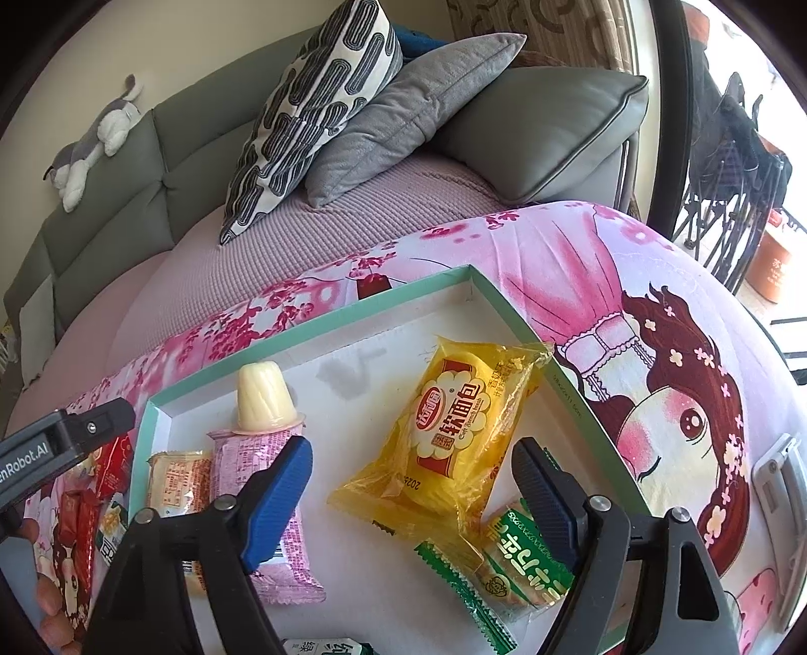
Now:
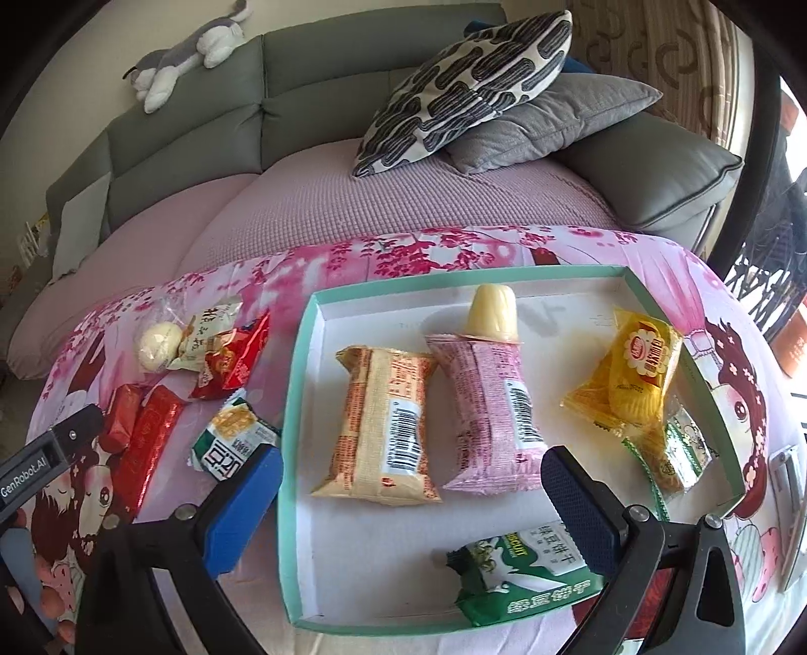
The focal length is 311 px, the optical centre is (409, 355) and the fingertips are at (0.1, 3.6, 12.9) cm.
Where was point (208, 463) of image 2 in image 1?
[102, 555]
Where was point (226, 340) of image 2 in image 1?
[97, 455]
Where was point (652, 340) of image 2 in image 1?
[461, 388]
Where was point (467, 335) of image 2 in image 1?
[234, 430]
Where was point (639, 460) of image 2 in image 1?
[450, 573]
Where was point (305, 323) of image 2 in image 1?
[143, 429]
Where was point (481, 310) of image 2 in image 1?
[240, 398]
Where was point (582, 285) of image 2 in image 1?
[414, 309]
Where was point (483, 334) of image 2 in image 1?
[242, 428]
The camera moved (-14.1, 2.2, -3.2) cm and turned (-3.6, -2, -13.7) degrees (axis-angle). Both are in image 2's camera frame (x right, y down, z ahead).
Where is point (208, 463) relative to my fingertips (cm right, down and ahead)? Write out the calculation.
In image 1: (102, 555)
Lens distortion: too large to triangulate
Depth ≈ 15.7 cm
Right of the camera ≈ -12.7 cm
Down from the camera ≈ 6.8 cm
From the fingertips = (right, down, depth) - fingertips = (-12.7, 6.8, 15.7) - (0.1, 3.6, 12.9) = (-12.8, 3.2, 2.8) cm
Between the fingers? no
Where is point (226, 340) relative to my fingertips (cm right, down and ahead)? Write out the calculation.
In image 1: (97, 455)
Lens distortion: too large to triangulate
Depth ≈ 19.3 cm
Right of the camera ≈ -13.0 cm
Down from the camera ≈ -1.0 cm
From the fingertips = (right, down, depth) - fingertips = (-13.0, -1.0, 19.3) - (0.1, 3.6, 12.9) = (-13.1, -4.6, 6.4) cm
Between the fingers? no
